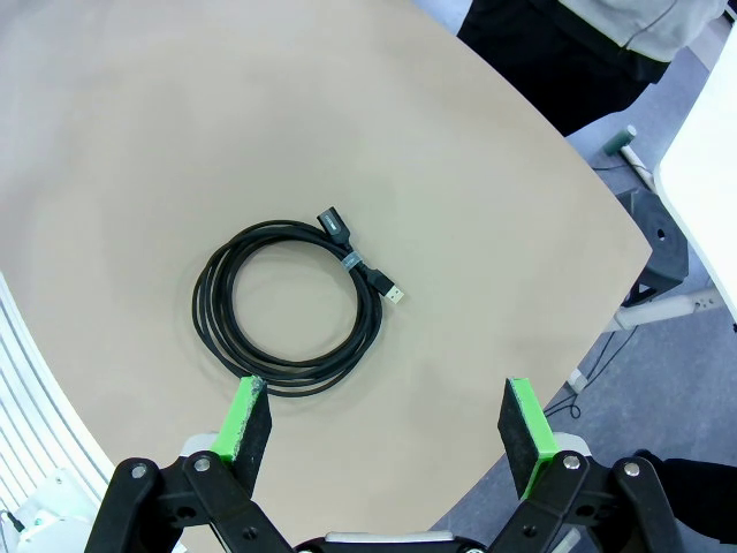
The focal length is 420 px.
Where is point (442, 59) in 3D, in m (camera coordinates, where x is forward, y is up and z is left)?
(0.447, 0.272, -0.088)

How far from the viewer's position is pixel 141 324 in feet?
1.124

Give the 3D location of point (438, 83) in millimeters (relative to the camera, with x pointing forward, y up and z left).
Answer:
(438, 232, -79)

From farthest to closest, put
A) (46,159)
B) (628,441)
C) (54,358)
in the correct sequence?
(628,441) > (46,159) > (54,358)

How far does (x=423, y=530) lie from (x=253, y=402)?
300 mm

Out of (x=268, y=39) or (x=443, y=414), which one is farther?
(x=268, y=39)

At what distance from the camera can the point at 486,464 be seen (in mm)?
357

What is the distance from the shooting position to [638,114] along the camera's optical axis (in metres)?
1.627

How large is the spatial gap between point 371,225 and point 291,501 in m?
0.263

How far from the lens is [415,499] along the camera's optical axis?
1.123 feet

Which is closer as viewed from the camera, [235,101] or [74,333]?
[74,333]

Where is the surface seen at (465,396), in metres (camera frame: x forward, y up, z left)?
(0.368, -0.102, -0.089)

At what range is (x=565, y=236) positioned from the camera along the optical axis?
41.8 cm

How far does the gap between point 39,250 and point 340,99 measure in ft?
1.187

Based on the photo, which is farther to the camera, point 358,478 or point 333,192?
point 333,192

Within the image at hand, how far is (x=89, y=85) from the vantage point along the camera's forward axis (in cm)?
38.5

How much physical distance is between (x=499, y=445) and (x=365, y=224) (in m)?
0.245

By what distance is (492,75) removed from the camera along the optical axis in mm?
452

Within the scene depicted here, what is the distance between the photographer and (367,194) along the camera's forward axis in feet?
1.302

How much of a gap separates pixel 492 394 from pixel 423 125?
0.284 meters

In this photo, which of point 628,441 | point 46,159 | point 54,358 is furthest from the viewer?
point 628,441

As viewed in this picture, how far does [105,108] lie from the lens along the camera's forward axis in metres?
0.381

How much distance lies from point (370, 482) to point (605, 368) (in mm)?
1292
